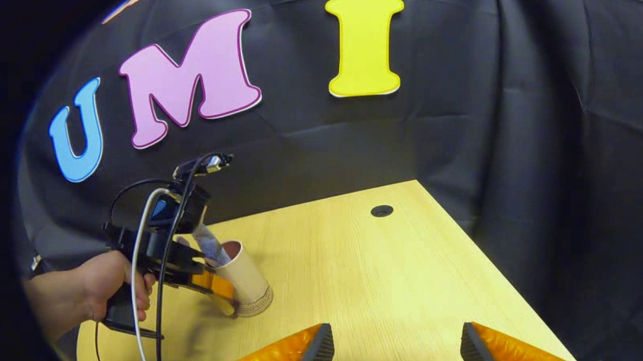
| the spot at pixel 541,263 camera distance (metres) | 0.447 |
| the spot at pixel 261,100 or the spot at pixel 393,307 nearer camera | spot at pixel 393,307 |
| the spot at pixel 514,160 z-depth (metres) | 0.479 |
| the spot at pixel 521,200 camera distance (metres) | 0.481 |
